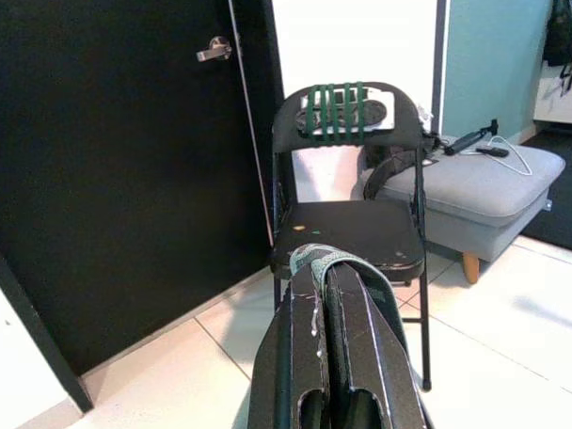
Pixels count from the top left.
### Judging from the image, how far is pixel x=522, y=373 from pixel x=481, y=242 (millimetres)?
Around 368 millimeters.

### how far away is pixel x=114, y=413 from the camera in this shot
[millimetres]
Depth: 1039 millimeters.

### Tell me how far it is between pixel x=234, y=75 and pixel x=199, y=16. [millimetres]
183 millimeters

### Give an estimate of the distance between pixel x=114, y=413 and pixel x=484, y=362. [millimetres]
It's about 998 millimeters.

